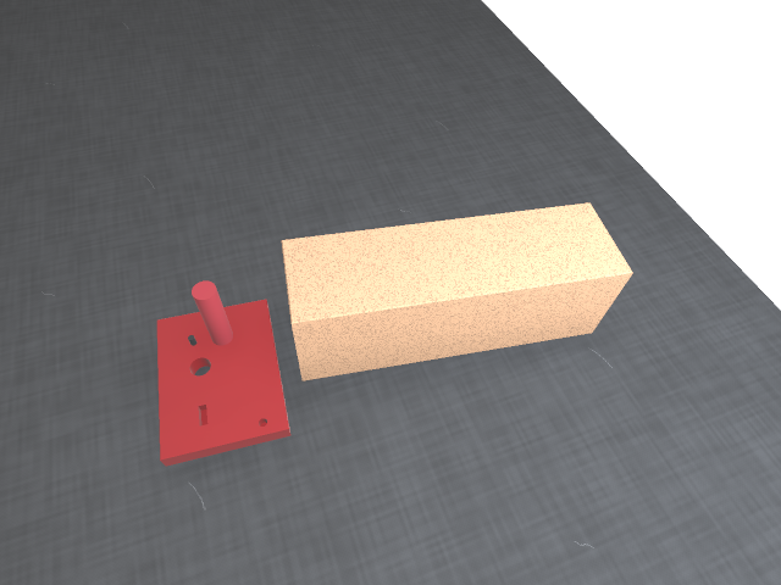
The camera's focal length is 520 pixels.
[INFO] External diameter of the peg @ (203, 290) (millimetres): 16
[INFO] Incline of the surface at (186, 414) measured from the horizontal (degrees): 0
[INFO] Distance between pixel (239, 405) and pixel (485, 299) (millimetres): 183
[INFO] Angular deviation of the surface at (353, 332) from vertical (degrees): 0
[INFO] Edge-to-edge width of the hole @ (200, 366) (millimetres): 15
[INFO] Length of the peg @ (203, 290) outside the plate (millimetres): 59
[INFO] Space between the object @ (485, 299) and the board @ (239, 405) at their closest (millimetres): 15
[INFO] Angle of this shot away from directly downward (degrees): 36
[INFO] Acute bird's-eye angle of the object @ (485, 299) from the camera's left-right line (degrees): 12
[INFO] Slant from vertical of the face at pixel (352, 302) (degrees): 90
